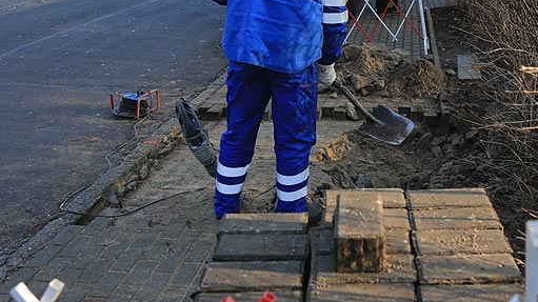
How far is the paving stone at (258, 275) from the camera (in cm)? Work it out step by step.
Edge pixels: (202, 277), (303, 277)
Real span ≈ 34.4 cm
Span in pixels = 303 - 202 = 101 px
Focal length ≈ 760 px
Depth = focal length · real span / span in pixels = 760 · 34.4 / 101 = 258.9 cm
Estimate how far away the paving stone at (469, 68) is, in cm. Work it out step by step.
Edge pixels: (469, 53), (469, 80)
Real span ≈ 30.9 cm
Span in pixels = 80 - 53 = 27 px
Depth = focal length · real span / span in pixels = 760 · 30.9 / 27 = 869.8 cm
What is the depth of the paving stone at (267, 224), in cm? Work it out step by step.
Edge pixels: (218, 224), (307, 223)
Real span ≈ 34.3 cm
Span in pixels = √((307 - 218)² + (224 - 223)²) = 89 px
Depth = focal length · real span / span in pixels = 760 · 34.3 / 89 = 292.9 cm
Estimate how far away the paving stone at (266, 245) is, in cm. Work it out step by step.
Edge pixels: (214, 248), (308, 246)
Real span ≈ 34.3 cm
Span in pixels = √((308 - 214)² + (248 - 246)²) = 94 px
Depth = focal length · real span / span in pixels = 760 · 34.3 / 94 = 277.3 cm
